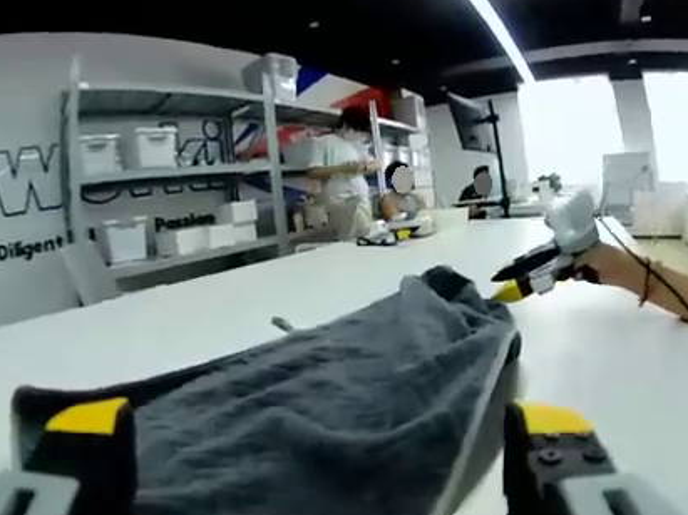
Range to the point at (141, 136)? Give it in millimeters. 1688 mm from the camera.
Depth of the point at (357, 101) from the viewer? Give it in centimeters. The point at (357, 101) sits about 469.7 cm away.
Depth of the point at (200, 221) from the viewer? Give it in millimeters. Approximately 2761 mm.
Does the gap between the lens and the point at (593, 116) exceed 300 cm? yes
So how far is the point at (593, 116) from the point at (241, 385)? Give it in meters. It's about 6.010 m.
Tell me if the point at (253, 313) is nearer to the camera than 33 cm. no
